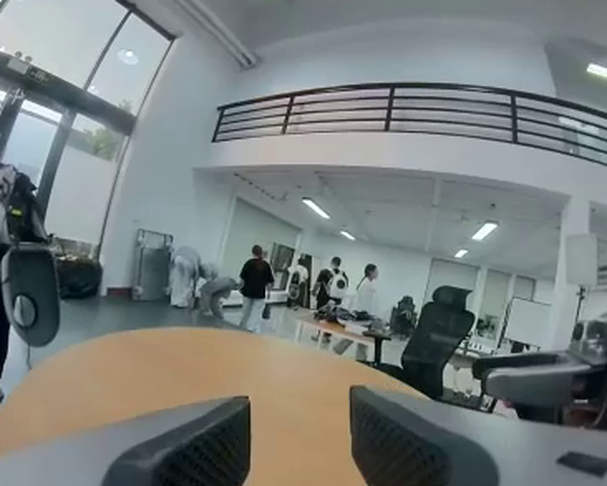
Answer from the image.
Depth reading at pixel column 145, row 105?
3.05 metres
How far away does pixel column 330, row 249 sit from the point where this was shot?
6.10 metres
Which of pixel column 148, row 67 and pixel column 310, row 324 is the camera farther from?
pixel column 148, row 67
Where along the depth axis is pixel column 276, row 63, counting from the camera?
3.84 metres
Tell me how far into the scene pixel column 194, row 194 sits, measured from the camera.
3.98 metres
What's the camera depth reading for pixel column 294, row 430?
0.36 metres
